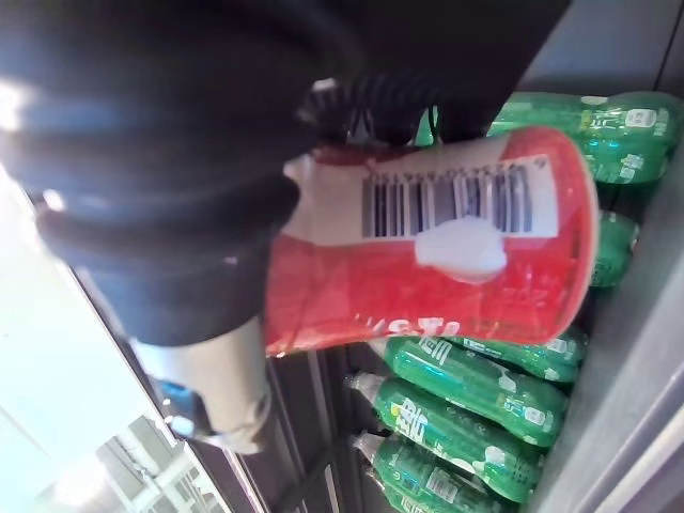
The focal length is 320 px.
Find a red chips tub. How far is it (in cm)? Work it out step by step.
Pixel: (428, 246)
Edge pixels: (427, 150), (435, 334)
Span in the image = sqrt((435 - 427)^2 + (334 - 150)^2) = 184 px
Physical span: about 5.0 cm
Distance from the camera = focal length * physical span / span in the image = 320 * 5.0 / 184 = 8.7 cm
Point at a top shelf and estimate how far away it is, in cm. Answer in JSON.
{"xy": [631, 428], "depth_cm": 12.4}
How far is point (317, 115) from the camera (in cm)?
8.2
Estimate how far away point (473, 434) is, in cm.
31.0
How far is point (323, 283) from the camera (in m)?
0.09
